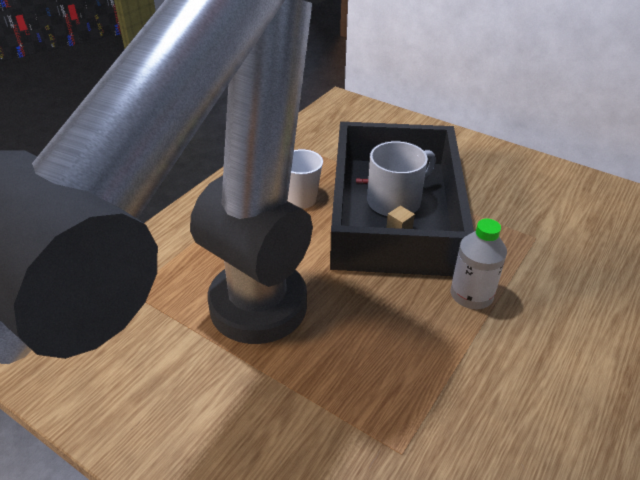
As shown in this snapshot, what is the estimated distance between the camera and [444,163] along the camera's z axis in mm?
1050

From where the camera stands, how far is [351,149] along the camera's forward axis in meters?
1.08

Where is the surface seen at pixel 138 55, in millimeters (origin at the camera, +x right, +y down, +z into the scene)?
(-132, -134, 436)

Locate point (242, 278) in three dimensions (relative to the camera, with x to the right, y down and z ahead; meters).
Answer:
(-0.095, 0.047, 0.739)

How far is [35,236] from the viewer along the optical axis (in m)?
0.34

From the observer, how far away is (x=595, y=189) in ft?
3.42

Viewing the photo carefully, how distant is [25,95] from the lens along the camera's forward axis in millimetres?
2721

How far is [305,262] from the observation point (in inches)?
35.33

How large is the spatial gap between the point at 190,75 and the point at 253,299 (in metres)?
0.38

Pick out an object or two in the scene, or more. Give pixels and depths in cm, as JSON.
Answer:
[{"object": "mug", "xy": [397, 184], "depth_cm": 92.5}, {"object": "cup", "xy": [306, 181], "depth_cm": 95.0}]

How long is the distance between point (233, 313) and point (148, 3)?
227.1cm

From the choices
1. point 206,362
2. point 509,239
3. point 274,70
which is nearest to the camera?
point 274,70

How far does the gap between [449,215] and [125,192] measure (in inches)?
25.99

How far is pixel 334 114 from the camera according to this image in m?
1.23

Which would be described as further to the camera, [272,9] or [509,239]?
[509,239]

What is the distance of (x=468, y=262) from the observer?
2.574ft

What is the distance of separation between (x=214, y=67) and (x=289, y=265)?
0.32 metres

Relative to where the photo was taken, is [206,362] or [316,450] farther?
[206,362]
